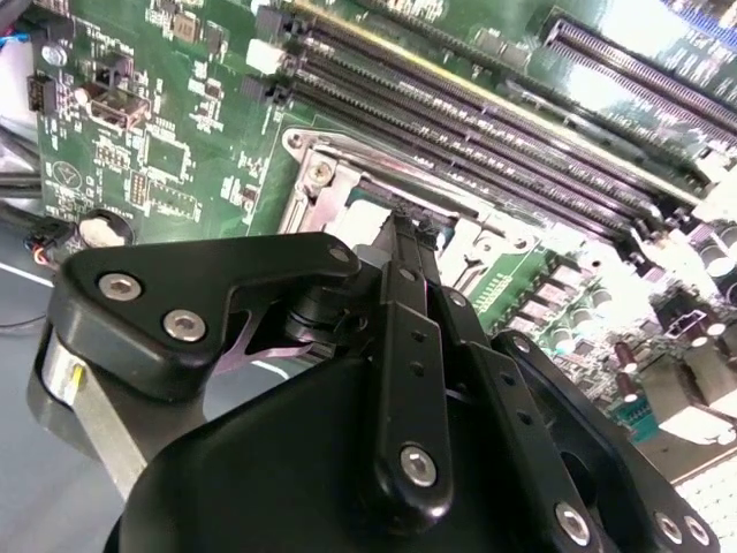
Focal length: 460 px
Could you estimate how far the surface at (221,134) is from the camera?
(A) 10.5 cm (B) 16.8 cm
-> B
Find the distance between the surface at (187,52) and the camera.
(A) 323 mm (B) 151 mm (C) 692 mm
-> B
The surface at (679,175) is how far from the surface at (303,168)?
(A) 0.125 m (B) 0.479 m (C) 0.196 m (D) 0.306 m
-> A
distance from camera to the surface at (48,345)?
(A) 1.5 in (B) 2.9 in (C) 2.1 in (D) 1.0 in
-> B
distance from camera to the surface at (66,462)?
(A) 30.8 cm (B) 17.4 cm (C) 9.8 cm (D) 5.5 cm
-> B
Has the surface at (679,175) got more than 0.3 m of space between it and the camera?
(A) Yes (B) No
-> B
